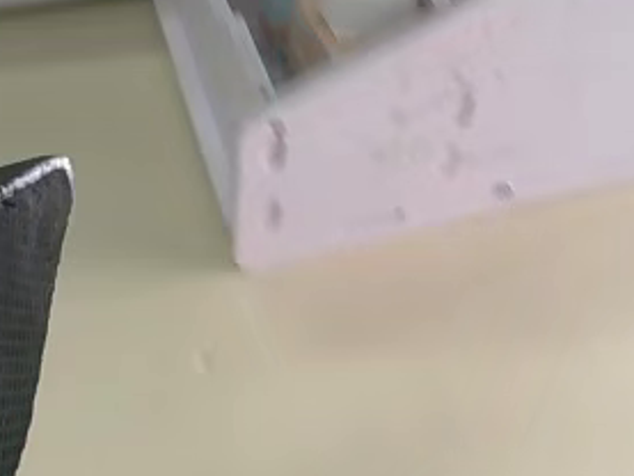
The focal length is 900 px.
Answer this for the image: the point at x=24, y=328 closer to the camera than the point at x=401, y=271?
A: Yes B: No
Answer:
A
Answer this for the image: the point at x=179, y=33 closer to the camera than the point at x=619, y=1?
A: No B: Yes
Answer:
A
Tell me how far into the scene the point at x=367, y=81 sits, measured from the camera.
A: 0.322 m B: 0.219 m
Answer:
B
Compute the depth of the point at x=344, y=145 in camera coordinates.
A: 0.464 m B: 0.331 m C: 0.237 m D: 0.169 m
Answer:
C
